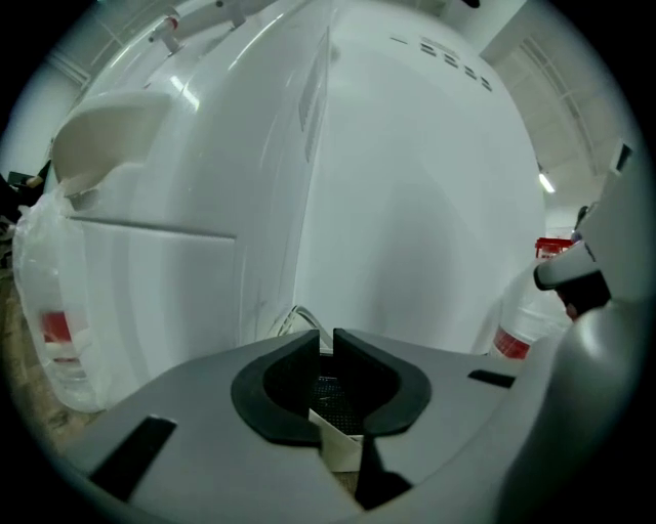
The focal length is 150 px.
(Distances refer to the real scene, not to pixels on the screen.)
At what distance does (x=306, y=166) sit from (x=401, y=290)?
1.058ft

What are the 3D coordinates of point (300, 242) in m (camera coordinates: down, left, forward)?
(-0.035, 0.053, 0.310)

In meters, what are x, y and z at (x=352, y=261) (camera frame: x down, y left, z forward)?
(0.005, -0.052, 0.318)

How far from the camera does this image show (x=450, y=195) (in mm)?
316

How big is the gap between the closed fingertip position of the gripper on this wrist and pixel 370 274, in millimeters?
229

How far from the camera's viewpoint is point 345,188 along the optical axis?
306 mm

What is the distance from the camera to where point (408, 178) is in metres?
0.309

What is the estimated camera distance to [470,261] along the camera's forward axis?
0.332m

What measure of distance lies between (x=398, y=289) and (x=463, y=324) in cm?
27.5

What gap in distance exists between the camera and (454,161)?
0.310 metres

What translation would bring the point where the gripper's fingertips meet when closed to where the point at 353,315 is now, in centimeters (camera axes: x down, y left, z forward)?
(7.2, -5.0, 21.8)

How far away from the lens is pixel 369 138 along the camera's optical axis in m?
0.299

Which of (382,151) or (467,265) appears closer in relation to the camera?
(382,151)

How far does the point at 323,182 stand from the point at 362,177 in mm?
85

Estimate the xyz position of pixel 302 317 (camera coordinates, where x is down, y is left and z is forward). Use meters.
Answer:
(0.128, 0.052, 0.322)

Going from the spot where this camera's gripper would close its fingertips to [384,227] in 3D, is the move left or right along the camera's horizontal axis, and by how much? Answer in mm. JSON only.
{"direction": "right", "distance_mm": 116}

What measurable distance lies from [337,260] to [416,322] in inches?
10.05

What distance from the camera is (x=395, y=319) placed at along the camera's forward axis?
0.333m

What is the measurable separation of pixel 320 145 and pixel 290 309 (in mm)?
364

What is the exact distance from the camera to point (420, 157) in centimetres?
30.6

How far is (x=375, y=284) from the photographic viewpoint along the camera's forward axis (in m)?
0.324

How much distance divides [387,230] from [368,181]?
11.5 centimetres

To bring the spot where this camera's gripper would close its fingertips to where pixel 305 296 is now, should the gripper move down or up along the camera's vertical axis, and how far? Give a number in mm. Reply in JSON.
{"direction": "down", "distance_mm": 25}
